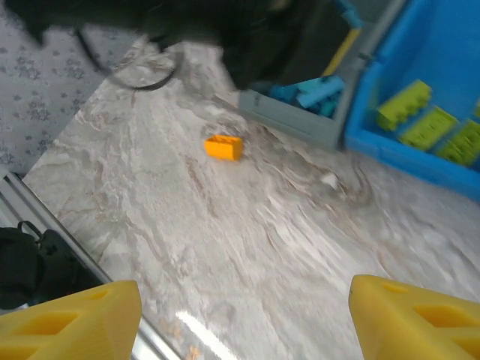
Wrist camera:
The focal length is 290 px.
Pick the item nearer the photo's right edge: the blue lego seen at column 332, row 85 or the orange lego seen at column 220, row 146? the blue lego
After trading the spots of the orange lego seen at column 220, row 146 and the blue lego seen at column 332, row 85, which way would the blue lego seen at column 332, row 85 have moved in the picture, left or right? left
In standard image coordinates, where y grows downward, which of the orange lego seen at column 220, row 146 or the blue lego seen at column 332, row 85 has the larger y value? the orange lego
